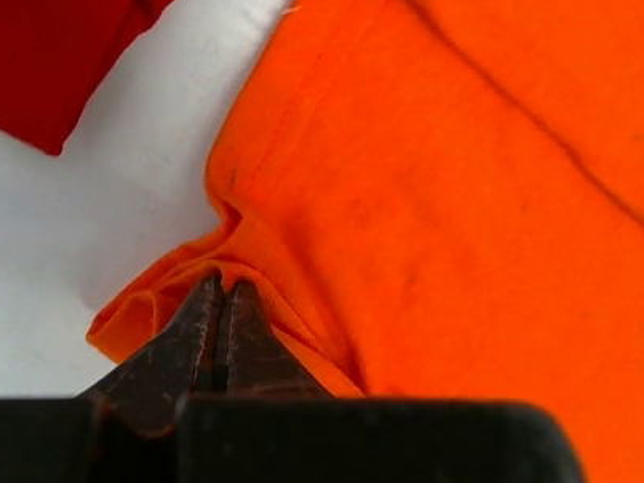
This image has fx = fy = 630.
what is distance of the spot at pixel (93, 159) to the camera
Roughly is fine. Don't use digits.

one hundred fifty-three millimetres

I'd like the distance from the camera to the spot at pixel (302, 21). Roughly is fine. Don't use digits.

one hundred fifty-five millimetres

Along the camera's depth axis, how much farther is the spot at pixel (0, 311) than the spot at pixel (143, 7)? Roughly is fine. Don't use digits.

twenty-three millimetres

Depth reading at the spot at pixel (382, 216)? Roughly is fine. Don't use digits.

one hundred seventy-two millimetres

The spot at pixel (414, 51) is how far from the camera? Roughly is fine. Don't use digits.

one hundred sixty-four millimetres

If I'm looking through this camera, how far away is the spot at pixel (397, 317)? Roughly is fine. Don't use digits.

one hundred seventy-nine millimetres

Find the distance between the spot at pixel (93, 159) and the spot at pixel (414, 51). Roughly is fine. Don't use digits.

eighty-seven millimetres

